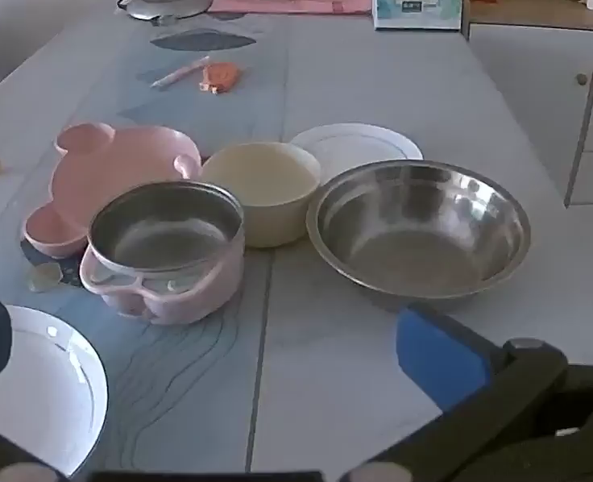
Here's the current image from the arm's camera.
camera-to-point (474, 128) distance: 74 cm.
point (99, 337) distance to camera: 46 cm.
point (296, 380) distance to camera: 43 cm.
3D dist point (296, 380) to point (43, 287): 24 cm.
